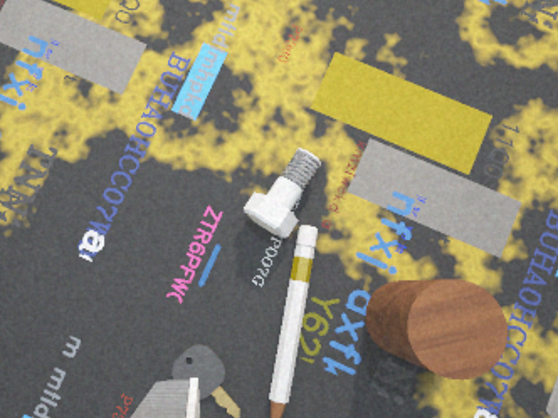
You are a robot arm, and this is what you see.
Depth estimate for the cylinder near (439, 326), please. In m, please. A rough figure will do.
0.21 m
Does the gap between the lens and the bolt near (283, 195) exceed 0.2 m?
yes
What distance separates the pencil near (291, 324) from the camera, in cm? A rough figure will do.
26 cm
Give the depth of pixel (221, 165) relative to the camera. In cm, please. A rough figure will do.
28 cm
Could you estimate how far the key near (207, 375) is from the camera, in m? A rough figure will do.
0.26 m
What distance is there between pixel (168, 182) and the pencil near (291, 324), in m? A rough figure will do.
0.11 m
